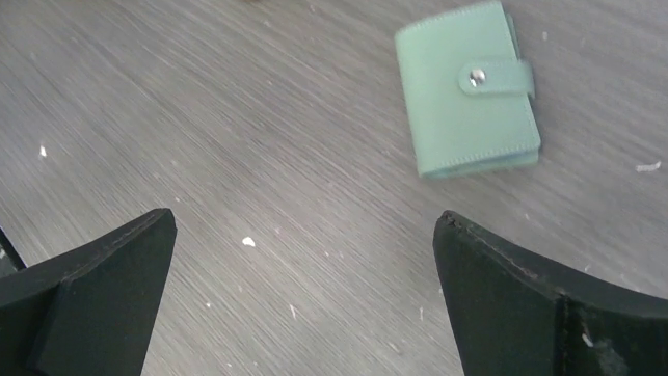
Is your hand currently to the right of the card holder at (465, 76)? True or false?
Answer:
false
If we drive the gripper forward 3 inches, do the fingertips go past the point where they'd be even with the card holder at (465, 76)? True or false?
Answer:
false
